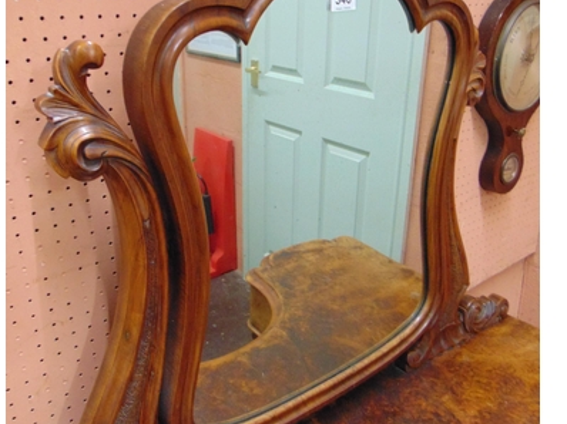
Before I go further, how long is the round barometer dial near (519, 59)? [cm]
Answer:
18.0cm
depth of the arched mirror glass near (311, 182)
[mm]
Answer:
1126mm
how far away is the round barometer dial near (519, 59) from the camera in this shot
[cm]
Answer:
125.9cm
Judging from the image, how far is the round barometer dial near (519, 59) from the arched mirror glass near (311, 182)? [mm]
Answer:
423mm
